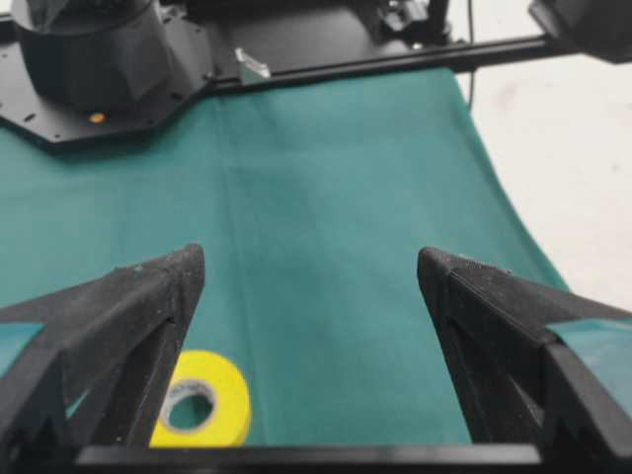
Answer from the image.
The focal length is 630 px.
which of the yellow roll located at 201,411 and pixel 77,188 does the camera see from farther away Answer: Pixel 77,188.
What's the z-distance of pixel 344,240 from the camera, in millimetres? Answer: 503 millimeters.
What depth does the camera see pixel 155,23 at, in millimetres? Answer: 551 millimeters.
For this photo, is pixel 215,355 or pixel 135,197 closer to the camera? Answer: Pixel 215,355.
